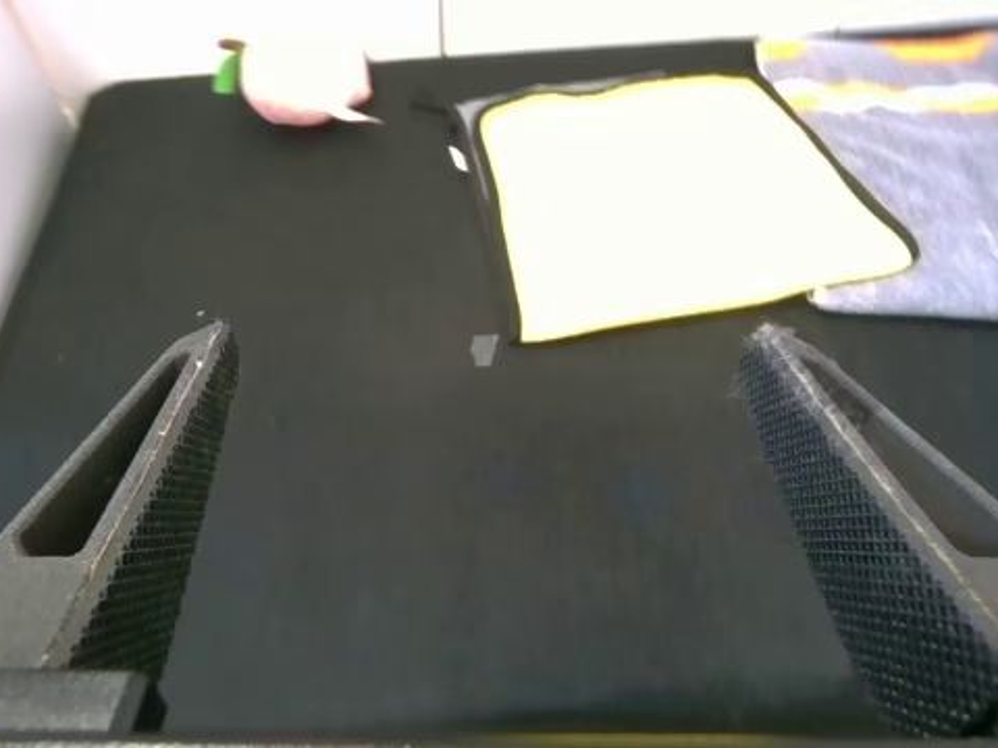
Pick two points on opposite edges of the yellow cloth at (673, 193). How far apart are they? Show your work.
Actual size ≈ 27.1 cm
Endpoints: (500, 224), (830, 166)
Apparent size = √((830 - 500)² + (224 - 166)²) = 335 px
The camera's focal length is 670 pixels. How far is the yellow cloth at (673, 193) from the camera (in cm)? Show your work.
Distance from the camera = focal length · actual size / apparent size = 670 · 27.1 / 335 = 54.2 cm
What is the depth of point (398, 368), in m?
0.465
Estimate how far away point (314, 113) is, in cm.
59.2
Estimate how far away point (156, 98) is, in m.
0.671
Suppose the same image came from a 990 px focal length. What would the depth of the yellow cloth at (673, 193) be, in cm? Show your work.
Distance from the camera = focal length · actual size / apparent size = 990 · 27.1 / 335 = 80.1 cm
